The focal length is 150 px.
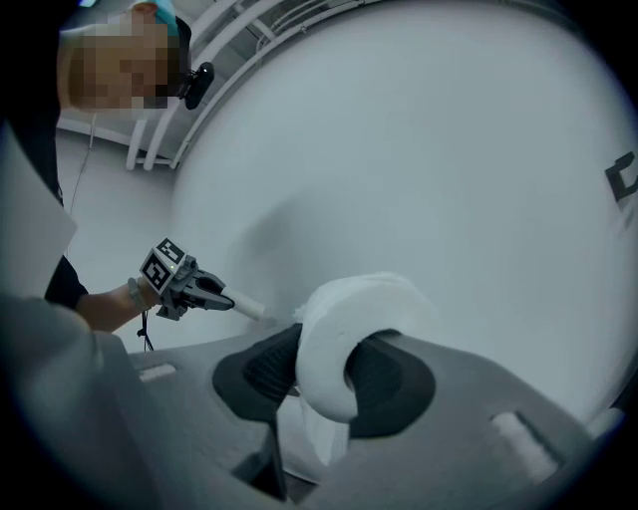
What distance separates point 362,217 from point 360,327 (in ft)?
0.76

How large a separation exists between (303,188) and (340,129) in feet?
0.58

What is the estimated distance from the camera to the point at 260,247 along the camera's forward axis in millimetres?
395

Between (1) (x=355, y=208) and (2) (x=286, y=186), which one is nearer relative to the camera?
(1) (x=355, y=208)

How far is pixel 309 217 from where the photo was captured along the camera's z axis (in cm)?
33.1

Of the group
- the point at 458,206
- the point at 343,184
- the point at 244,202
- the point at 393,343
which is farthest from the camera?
the point at 244,202

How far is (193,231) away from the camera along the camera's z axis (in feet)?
2.09

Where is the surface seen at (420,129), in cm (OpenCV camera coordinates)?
(21.1, -25.9, 23.0)

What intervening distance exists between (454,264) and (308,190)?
329 mm

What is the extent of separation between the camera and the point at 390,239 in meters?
0.26

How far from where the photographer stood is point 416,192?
237mm

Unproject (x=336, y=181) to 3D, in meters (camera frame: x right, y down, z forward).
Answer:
(0.035, -0.153, 0.307)

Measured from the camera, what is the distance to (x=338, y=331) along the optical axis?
83mm

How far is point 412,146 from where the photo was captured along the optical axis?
23.9 centimetres

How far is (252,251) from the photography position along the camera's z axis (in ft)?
1.34

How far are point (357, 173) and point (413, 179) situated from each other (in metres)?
0.11

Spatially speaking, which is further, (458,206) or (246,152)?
(246,152)

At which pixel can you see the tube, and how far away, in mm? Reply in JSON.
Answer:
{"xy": [248, 307], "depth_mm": 303}

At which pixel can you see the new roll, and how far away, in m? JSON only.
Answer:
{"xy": [349, 309], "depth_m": 0.083}
